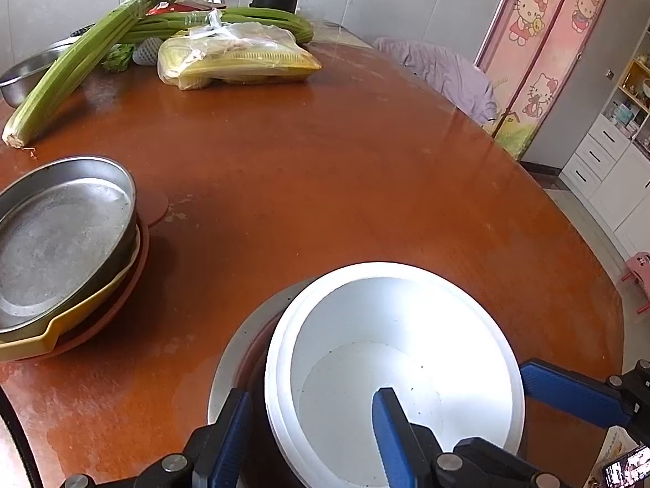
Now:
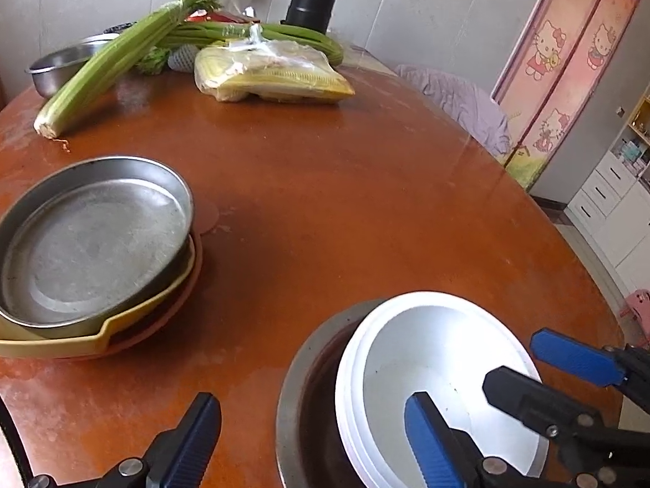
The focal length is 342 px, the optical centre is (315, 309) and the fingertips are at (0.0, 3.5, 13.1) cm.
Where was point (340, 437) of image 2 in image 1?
[270, 427]
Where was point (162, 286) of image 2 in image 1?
[106, 281]
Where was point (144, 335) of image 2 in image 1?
[93, 330]
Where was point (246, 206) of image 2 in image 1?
[204, 192]
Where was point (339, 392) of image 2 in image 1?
[267, 377]
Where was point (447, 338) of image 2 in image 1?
[403, 311]
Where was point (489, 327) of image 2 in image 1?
[450, 296]
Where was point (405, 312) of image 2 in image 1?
[346, 286]
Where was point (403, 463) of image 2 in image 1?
[346, 456]
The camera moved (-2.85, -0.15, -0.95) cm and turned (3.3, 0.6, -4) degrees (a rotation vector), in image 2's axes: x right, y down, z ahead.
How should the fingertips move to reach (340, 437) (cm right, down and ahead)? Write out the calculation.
Same point in image 1: (270, 427)
Lens distortion: small
Without the rotation = (270, 427) rotated by (-3.3, -0.6, 4) degrees = (256, 446)
Shift in x = 256 - 340 = -84 px
Pixels from centre = 256 - 315 = -59 px
Depth = (focal length * move right - pixels from centre * move ahead) / shift = (342 * (-2.85) - (-59) * (-0.95)) / (-84) = (-974.7 - 56.05) / (-84) = -1030.75 / (-84) = 12.3 cm
Right of the camera: about 0.9 cm
Down from the camera: about 4.9 cm
Offset = (right, down, depth) - fingertips = (0.9, 4.9, 12.3) - (0.0, 3.5, 13.1) = (0.9, 1.4, -0.8) cm
Between the fingers? maybe
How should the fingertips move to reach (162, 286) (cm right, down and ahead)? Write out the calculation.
Same point in image 1: (106, 281)
Lens distortion: too large to triangulate
Depth: about 15.0 cm
Right of the camera: about -7.2 cm
Down from the camera: about -1.1 cm
Offset = (right, down, depth) - fingertips = (-7.2, -1.1, 15.0) - (0.0, 3.5, 13.1) = (-7.2, -4.6, 1.9) cm
Between the fingers? no
